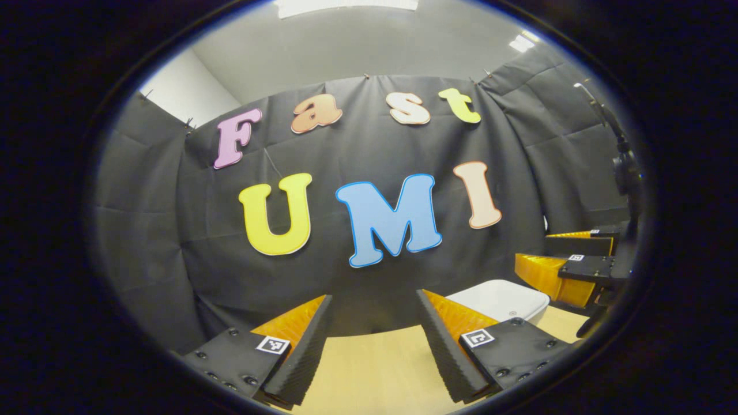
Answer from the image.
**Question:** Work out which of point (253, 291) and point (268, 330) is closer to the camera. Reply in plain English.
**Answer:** Going with point (268, 330).

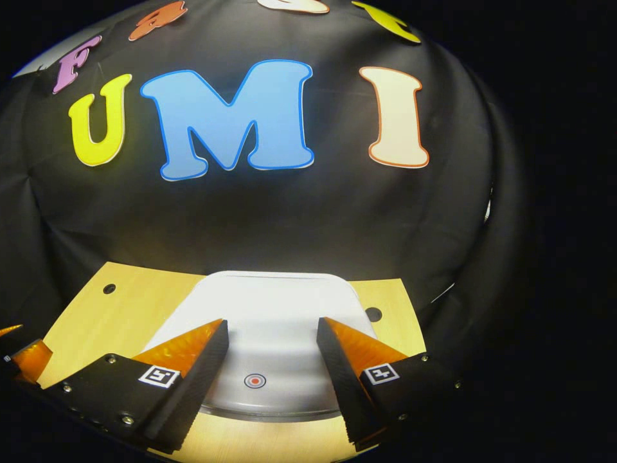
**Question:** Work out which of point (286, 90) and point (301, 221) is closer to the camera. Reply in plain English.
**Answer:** Going with point (286, 90).

